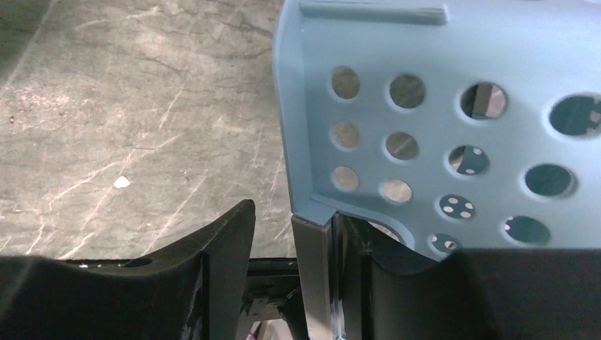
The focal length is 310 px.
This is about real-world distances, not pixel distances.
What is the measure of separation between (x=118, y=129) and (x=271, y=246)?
0.570ft

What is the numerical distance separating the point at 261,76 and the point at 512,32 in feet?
0.571

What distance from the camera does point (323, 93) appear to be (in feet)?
0.329

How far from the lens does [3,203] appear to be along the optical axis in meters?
0.197

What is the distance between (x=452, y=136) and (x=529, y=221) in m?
0.036

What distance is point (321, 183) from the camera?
0.382 feet

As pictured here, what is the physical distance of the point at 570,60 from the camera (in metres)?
0.072

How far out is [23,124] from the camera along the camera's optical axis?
0.181 metres

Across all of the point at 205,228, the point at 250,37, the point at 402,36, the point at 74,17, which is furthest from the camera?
the point at 250,37

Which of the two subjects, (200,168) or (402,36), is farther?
(200,168)

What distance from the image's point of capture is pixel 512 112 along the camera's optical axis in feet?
0.264

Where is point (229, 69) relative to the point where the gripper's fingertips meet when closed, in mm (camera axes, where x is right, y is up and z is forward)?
(-47, 87, 64)

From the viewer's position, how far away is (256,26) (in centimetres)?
20.6

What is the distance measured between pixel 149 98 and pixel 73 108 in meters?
0.044

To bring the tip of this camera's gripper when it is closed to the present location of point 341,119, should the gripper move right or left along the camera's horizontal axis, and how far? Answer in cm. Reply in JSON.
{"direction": "right", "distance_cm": 1.8}

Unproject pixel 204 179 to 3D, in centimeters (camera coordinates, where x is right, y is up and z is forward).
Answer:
(-8.1, -0.9, 24.5)

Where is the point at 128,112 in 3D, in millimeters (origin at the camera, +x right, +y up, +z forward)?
(-116, 37, 200)

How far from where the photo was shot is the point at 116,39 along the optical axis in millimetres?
179

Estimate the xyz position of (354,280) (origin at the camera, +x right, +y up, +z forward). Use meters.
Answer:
(0.014, -0.032, 0.087)

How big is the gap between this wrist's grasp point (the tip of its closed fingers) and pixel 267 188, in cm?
12.7

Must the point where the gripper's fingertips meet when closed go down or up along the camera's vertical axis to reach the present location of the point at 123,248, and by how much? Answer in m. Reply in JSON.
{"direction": "down", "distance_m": 0.046}

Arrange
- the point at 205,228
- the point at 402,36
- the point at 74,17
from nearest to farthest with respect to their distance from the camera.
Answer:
the point at 402,36 → the point at 205,228 → the point at 74,17

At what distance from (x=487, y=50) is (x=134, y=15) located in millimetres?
187

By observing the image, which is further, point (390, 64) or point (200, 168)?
point (200, 168)

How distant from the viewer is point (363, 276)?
0.075 meters

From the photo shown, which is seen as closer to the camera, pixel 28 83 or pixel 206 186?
pixel 28 83

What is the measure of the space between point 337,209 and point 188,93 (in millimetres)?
148
